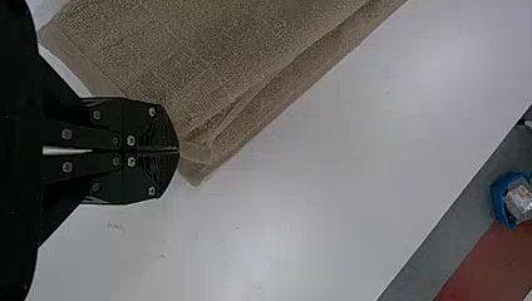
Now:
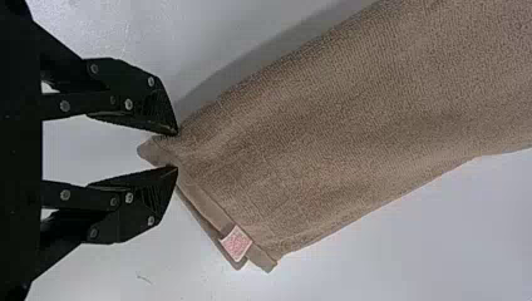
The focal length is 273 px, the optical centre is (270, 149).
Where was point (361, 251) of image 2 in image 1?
[331, 140]
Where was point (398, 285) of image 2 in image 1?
[376, 172]
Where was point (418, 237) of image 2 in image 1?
[374, 114]
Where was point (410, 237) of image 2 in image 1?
[368, 115]
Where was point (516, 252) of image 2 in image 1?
[456, 113]
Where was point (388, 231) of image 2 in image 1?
[346, 112]
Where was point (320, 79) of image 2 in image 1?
out of view
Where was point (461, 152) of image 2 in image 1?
[376, 13]
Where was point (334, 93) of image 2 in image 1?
out of view
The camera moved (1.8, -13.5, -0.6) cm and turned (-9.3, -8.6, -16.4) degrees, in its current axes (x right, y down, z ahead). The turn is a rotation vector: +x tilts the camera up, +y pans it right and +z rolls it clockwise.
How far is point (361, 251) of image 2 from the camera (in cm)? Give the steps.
In image 1: (331, 140)
Lens distortion: small
With the camera's turn undone = (331, 140) rotated by (9.3, 8.6, 16.4) degrees = (383, 119)
Parallax in y = 119 − 251 = -132 px
Pixels from centre = 119 − 149 = -30 px
Depth = (focal length × move down − pixels from centre × move ahead) / parallax = (273 × (-13.5) − (-30) × (-0.6)) / (-132) = (-3685.5 − 18) / (-132) = -3703.5 / (-132) = 28.1 cm
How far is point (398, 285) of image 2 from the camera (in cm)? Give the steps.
In image 1: (376, 172)
Lens distortion: small
With the camera's turn undone = (376, 172) rotated by (9.3, 8.6, 16.4) degrees = (419, 165)
Parallax in y = 165 − 285 = -120 px
Pixels from centre = 165 − 149 = 16 px
Depth = (focal length × move down − pixels from centre × move ahead) / parallax = (273 × (-13.5) − 16 × (-0.6)) / (-120) = (-3685.5 − (-9.6)) / (-120) = -3675.9 / (-120) = 30.6 cm
